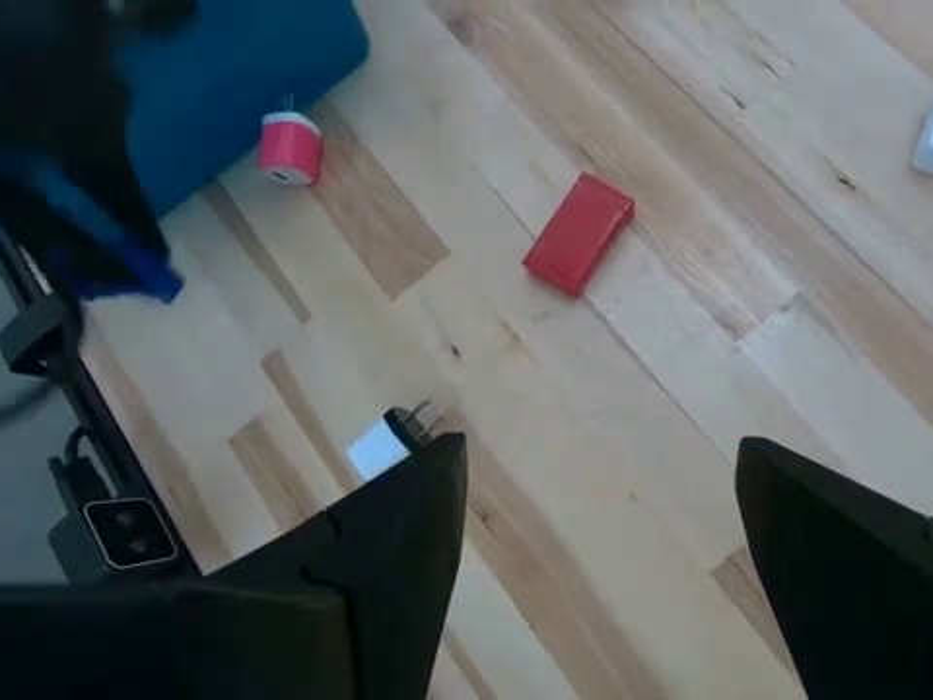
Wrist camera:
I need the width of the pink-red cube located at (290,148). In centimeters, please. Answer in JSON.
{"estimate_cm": 3.7}
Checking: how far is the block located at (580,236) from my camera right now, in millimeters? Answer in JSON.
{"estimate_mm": 345}
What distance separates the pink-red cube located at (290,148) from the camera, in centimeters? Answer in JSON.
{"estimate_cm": 37.8}
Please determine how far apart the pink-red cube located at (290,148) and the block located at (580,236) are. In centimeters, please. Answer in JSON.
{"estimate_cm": 18.5}
